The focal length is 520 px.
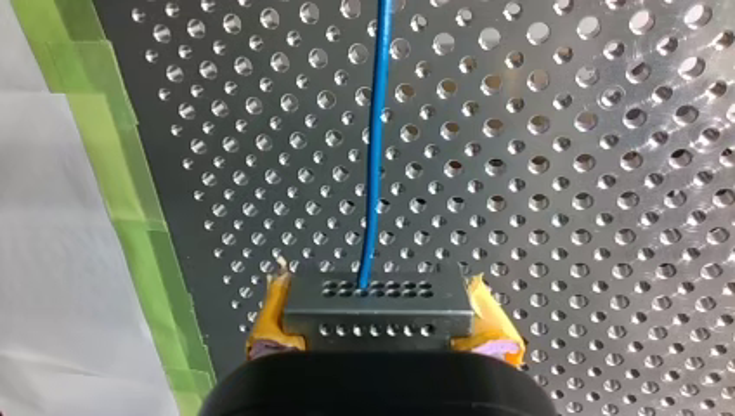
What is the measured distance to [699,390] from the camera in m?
0.292

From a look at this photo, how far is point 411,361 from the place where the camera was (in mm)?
84

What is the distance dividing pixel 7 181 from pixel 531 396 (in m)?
0.383

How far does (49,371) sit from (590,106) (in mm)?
484

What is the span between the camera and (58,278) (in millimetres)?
391

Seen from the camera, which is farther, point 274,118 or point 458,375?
point 274,118

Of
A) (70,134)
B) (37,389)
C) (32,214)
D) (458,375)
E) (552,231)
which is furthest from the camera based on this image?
(37,389)

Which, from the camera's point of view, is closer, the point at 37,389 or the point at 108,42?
the point at 108,42

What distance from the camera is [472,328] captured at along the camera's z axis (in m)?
0.114

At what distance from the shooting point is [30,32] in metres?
0.281

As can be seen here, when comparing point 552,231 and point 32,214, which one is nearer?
point 552,231

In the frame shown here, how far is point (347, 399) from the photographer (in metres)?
0.075

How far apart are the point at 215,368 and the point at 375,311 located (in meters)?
0.309

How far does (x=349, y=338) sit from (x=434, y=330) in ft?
0.061

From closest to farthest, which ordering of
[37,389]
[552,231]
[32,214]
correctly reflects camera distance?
[552,231] → [32,214] → [37,389]

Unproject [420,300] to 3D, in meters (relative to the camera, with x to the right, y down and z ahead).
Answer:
(0.011, 0.017, 0.115)

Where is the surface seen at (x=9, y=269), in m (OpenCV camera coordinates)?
(-0.280, 0.037, 0.407)

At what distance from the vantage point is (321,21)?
0.793ft

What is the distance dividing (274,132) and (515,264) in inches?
5.77

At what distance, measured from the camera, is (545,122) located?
24.1cm

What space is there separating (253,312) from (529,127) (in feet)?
0.690

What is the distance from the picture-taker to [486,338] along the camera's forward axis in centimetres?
11.2

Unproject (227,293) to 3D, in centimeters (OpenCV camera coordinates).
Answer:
(-9.3, 4.7, 34.3)
